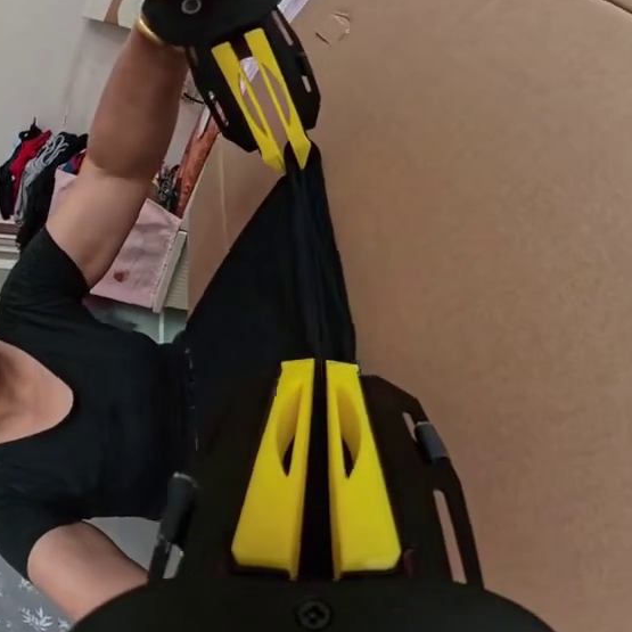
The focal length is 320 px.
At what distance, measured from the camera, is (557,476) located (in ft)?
0.442

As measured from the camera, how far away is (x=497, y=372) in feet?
0.604

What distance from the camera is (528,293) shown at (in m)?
0.177

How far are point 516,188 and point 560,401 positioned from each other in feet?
0.460

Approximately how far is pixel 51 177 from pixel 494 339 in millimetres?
2679

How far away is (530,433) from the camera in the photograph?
0.517 feet

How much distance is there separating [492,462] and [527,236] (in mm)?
145

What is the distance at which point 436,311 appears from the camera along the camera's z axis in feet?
0.752

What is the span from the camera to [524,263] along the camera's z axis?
182 mm

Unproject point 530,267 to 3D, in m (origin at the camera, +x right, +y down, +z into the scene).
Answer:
(0.134, -0.035, 0.178)

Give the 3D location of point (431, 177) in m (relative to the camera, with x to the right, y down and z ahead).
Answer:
(0.095, -0.118, 0.251)

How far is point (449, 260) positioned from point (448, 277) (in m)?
0.013

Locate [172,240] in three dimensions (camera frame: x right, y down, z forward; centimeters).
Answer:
(-96.6, -53.7, 205.9)

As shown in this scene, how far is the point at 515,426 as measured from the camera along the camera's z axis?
6.55 inches

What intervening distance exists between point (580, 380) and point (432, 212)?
16.6cm

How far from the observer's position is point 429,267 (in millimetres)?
242

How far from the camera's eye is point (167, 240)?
2.048m
